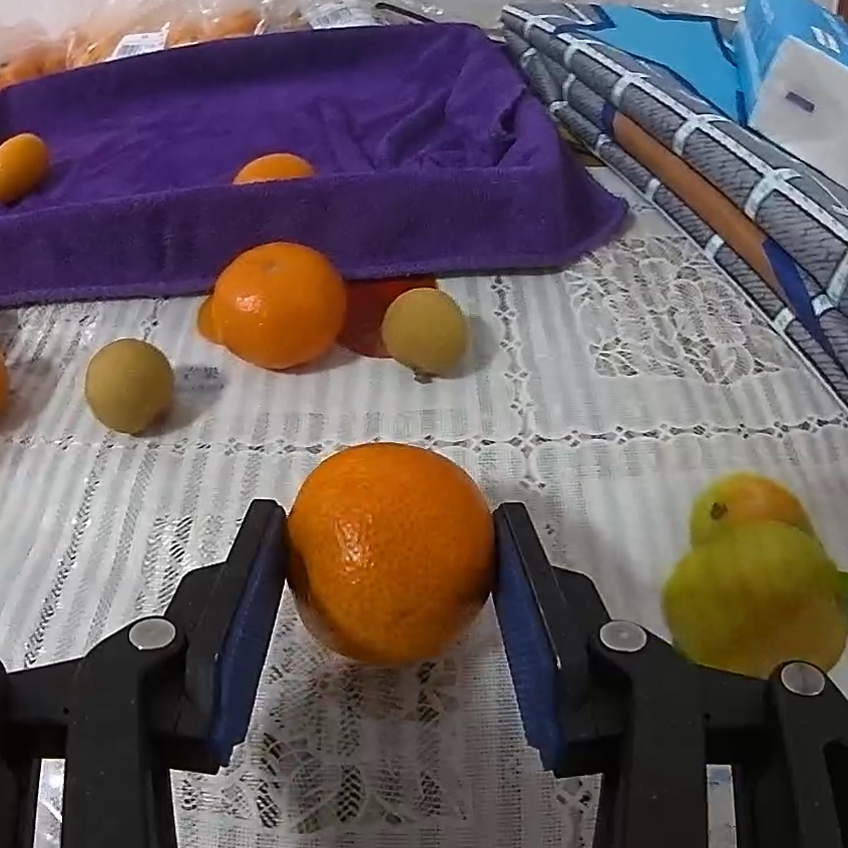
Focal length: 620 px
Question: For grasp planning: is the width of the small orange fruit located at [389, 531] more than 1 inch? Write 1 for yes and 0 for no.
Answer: 1

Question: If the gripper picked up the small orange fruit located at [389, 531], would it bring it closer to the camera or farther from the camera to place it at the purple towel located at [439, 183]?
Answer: farther

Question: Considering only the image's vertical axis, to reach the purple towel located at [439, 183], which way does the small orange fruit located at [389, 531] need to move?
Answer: up

